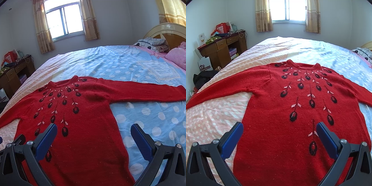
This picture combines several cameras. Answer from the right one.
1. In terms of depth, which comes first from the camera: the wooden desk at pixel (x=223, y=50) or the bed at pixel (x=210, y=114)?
Closer: the bed
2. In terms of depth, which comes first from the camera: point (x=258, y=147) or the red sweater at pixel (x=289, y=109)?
Closer: point (x=258, y=147)
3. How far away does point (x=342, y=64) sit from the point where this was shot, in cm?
Roughly 44.9 cm from the viewpoint.
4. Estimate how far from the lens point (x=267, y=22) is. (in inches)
It's about 60.5 in away.
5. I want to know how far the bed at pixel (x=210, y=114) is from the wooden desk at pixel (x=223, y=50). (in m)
I'd say 1.585 m.
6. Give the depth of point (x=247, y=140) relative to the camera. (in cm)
I'd estimate 15.9 cm.
